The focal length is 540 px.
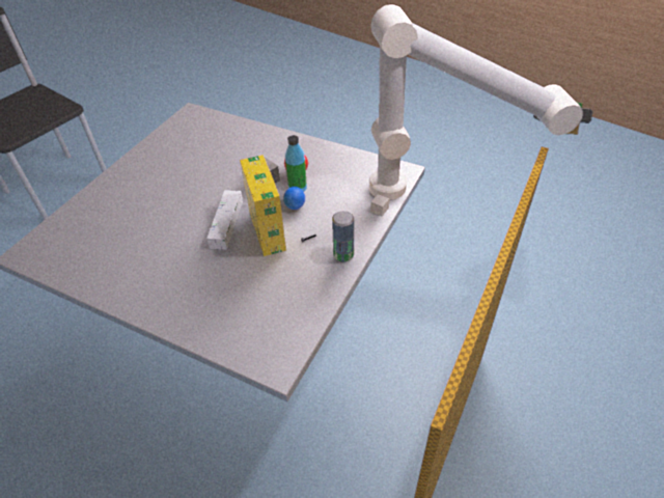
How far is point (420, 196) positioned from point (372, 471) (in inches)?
56.79

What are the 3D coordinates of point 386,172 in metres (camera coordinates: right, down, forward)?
(0.148, -0.208, 1.485)

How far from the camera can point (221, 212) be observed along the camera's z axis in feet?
4.786

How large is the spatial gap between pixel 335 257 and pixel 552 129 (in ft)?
1.965

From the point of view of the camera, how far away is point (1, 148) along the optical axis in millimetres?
2430

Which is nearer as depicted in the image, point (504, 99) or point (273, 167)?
point (504, 99)

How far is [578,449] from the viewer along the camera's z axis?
1890 millimetres

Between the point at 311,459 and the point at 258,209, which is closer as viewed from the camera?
the point at 258,209

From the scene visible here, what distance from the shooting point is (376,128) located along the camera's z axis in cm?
142.8

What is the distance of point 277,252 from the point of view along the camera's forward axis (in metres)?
1.401

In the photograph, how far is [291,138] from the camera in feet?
4.770

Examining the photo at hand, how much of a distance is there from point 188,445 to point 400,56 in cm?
149.7

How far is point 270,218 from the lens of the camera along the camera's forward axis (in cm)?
131.1

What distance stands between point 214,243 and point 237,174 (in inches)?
12.07

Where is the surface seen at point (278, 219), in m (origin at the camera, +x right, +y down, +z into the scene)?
(-0.130, -0.072, 1.322)

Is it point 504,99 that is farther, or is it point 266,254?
point 266,254

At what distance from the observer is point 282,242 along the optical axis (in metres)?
1.381
